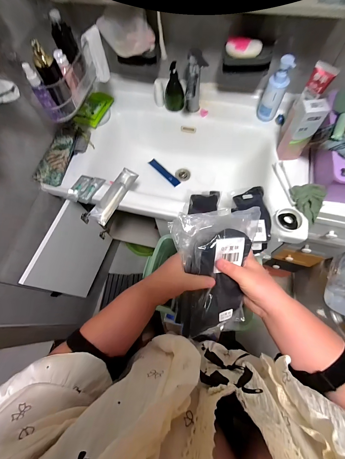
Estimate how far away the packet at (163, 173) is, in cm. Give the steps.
Endpoints: (151, 160), (178, 185)
Real size ~ 14.3 cm
Size in pixels = sqrt((178 - 151)**2 + (185 - 160)**2) = 37 px
Focal length ~ 220 px
Distance from the camera = focal length * real size / size in pixels = 220 * 14.3 / 37 = 85.0 cm
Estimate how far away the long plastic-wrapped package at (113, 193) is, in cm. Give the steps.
Endpoints: (130, 170), (96, 221)
Real size ~ 18.4 cm
Size in pixels = sqrt((130 - 96)**2 + (221 - 170)**2) = 61 px
Distance from the camera = focal length * real size / size in pixels = 220 * 18.4 / 61 = 66.4 cm
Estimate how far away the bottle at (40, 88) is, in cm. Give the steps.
Endpoints: (21, 64), (59, 120)
Real size ~ 15.8 cm
Size in pixels = sqrt((59 - 21)**2 + (120 - 64)**2) = 68 px
Distance from the camera = focal length * real size / size in pixels = 220 * 15.8 / 68 = 51.1 cm
